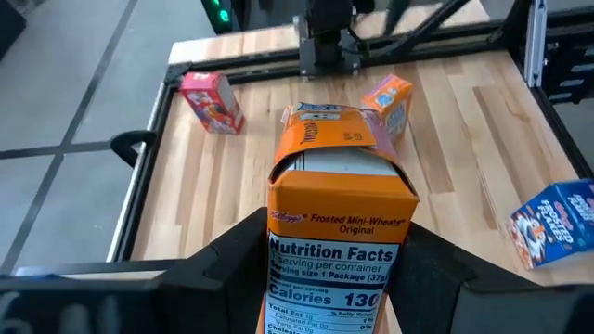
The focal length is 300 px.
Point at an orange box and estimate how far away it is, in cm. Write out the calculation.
Pixel: (343, 200)
Edges: (268, 217), (408, 225)
Size in the image = sqrt((408 - 268)^2 + (225 - 217)^2) = 140 px
Real size ≈ 3.6 cm
Depth = focal length * real size / size in the image = 300 * 3.6 / 140 = 7.7 cm
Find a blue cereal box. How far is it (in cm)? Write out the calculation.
Pixel: (551, 223)
Edges: (546, 189), (567, 255)
Size in the image = sqrt((567 - 546)^2 + (255 - 189)^2) = 69 px
Real size ≈ 7.6 cm
Depth = focal length * real size / size in the image = 300 * 7.6 / 69 = 33.0 cm
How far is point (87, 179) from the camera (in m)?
1.77
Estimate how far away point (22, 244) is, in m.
1.60
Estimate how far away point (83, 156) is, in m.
1.87
